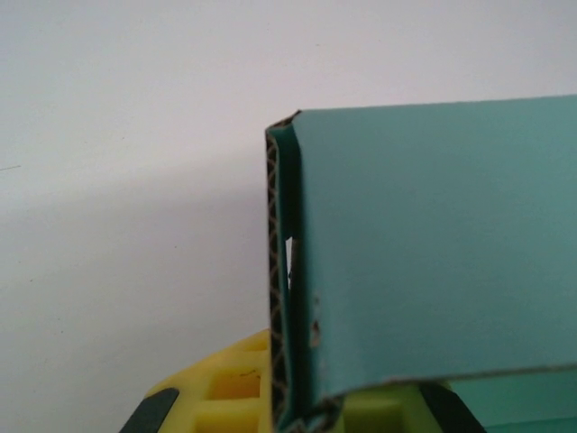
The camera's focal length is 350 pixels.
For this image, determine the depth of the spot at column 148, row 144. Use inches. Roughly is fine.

The distance between the lens and the spot at column 148, row 144 is 7 inches.

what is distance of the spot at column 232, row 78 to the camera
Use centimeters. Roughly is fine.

Measured from the camera, the spot at column 232, row 78 is 22 centimeters away.

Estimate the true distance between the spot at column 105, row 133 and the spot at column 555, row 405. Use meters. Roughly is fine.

The spot at column 105, row 133 and the spot at column 555, row 405 sit about 0.23 meters from each other.

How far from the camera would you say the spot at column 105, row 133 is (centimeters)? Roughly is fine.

The spot at column 105, row 133 lies at roughly 18 centimeters from the camera.

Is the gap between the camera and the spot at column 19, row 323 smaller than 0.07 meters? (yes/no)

no

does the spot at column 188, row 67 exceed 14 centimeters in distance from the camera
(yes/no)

yes

